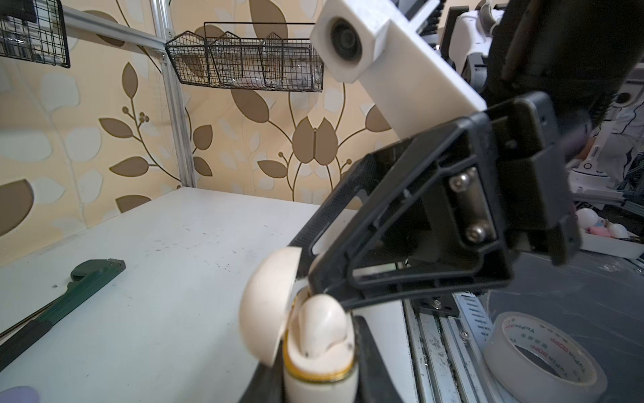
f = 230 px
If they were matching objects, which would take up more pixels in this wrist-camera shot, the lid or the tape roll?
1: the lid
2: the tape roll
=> 1
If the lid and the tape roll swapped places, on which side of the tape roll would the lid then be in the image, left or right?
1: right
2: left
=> 1
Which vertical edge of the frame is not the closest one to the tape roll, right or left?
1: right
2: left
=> 2
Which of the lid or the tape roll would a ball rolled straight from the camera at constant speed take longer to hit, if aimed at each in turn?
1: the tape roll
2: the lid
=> 1
